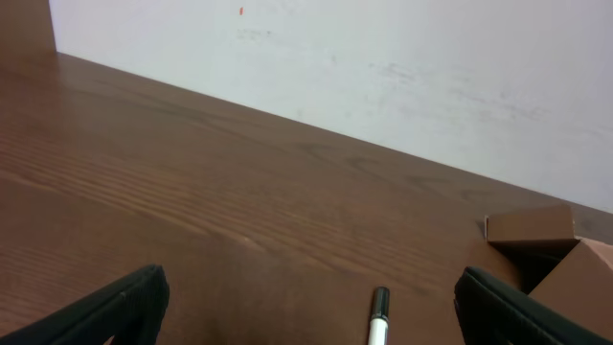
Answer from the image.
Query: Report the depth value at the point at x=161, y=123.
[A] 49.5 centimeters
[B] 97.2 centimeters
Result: A
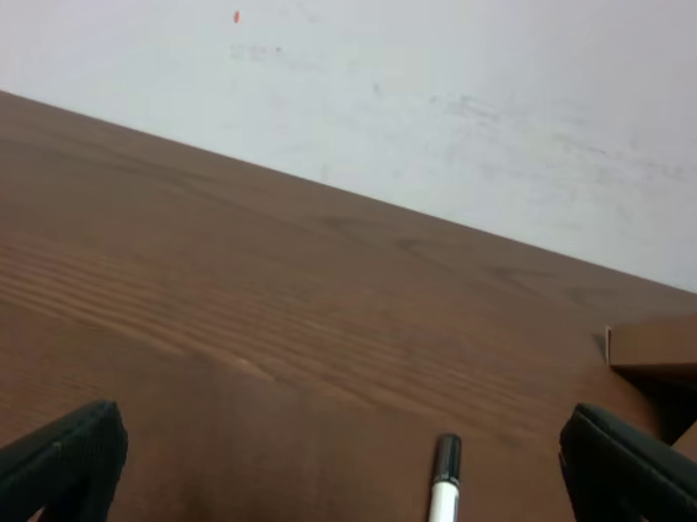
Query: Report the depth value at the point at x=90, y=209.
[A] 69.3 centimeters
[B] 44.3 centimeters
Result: B
